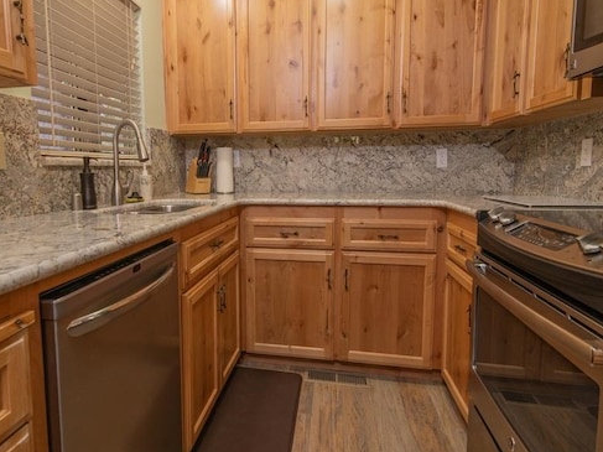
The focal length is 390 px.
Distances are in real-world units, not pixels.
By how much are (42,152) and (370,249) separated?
5.13ft

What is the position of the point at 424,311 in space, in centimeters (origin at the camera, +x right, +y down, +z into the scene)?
(62, 44, 211)

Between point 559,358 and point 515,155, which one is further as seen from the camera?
point 515,155

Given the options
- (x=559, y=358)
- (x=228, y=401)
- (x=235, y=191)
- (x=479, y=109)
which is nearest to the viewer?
(x=559, y=358)

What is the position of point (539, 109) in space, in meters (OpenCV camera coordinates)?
(0.98, -0.49, 1.70)

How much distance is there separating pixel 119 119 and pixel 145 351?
1372 millimetres

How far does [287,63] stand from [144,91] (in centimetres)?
85

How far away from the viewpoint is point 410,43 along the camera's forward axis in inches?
85.7

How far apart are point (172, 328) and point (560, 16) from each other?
1.76m

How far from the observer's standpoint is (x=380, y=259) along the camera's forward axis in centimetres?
209

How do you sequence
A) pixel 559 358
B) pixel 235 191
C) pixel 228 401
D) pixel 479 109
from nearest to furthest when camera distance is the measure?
pixel 559 358, pixel 228 401, pixel 479 109, pixel 235 191

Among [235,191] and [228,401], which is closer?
[228,401]

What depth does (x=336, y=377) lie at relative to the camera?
2154 millimetres

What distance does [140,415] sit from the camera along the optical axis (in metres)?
1.05

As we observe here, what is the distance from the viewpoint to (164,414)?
1.20m

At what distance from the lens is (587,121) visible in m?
1.86

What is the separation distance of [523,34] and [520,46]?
5 centimetres

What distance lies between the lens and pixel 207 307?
1.61 metres

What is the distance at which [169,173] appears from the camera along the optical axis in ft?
8.02

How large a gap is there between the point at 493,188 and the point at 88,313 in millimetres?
2443

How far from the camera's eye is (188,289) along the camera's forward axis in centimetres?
141

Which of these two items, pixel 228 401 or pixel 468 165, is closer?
pixel 228 401

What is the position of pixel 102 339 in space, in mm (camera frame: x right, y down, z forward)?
(-459, 261, 869)
